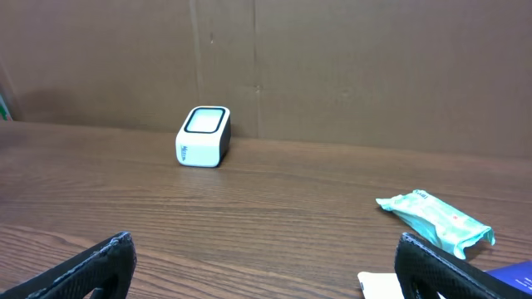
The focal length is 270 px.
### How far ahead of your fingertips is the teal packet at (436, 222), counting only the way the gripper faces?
0.200 m.

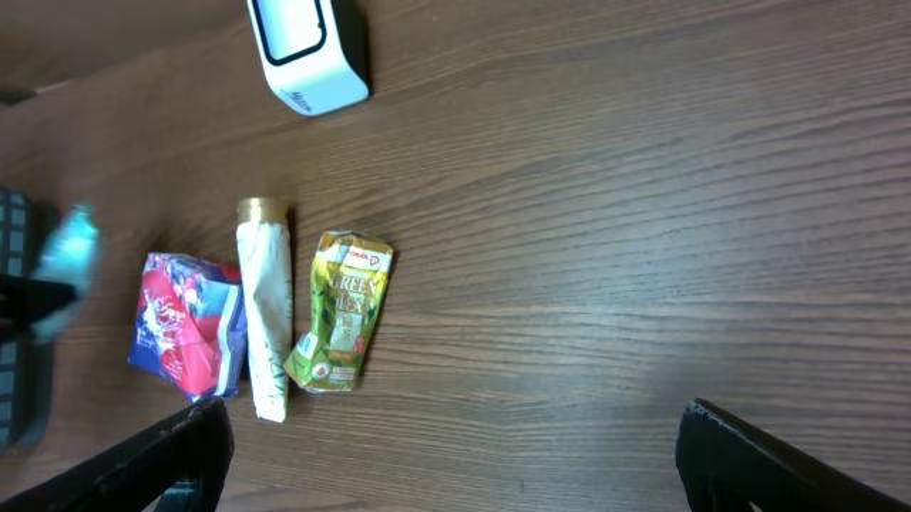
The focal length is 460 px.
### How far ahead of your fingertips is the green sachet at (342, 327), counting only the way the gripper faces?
0.256 m.

